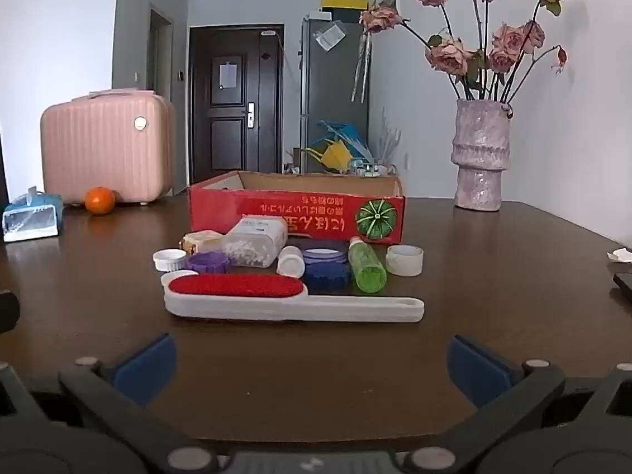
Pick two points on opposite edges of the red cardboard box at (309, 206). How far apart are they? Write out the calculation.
True size ≈ 32.4 cm
Endpoints: (190, 203), (403, 210)
Size in the image = √((403 - 190)² + (210 - 203)²) = 213 px
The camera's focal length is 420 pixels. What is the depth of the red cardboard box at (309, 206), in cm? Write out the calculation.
Depth = focal length × true size / size in the image = 420 × 32.4 / 213 = 63.9 cm
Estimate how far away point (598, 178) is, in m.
0.706
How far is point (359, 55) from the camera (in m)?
3.214
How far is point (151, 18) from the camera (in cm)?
346.8
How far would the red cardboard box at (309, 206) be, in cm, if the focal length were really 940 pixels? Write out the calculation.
Depth = focal length × true size / size in the image = 940 × 32.4 / 213 = 143.0 cm
